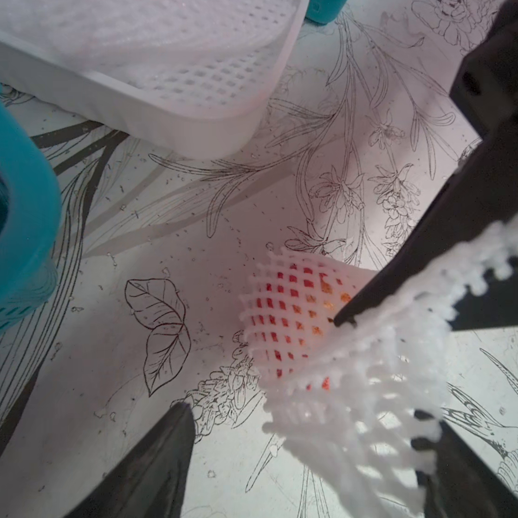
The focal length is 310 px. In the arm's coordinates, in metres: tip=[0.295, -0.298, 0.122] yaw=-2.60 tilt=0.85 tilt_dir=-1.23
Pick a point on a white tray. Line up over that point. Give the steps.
White tray: pixel (206, 133)
Spot straight below the gripper: (265, 396)
Offset right in the image ≈ -0.047 m
Offset up in the image ≈ 0.138 m
Image right, in the arm's axes = (cos(yaw), sin(yaw)) = (cos(-2.60), sin(-2.60)) = (-0.857, -0.516)
Image up, in the arm's axes = (-sin(yaw), cos(yaw)) = (0.516, -0.857)
Move = offset right × image right + offset up × image up = -0.047 × (-0.857, -0.516) + 0.138 × (0.516, -0.857) = (0.111, -0.094) m
Goal = tip + move = (0.295, -0.298) + (0.111, -0.094) = (0.406, -0.392) m
Length of the move = √(0.111² + (-0.094)²) = 0.145 m
Lined up to begin with (within 0.02 m)? 0.145 ≥ 0.02, so no
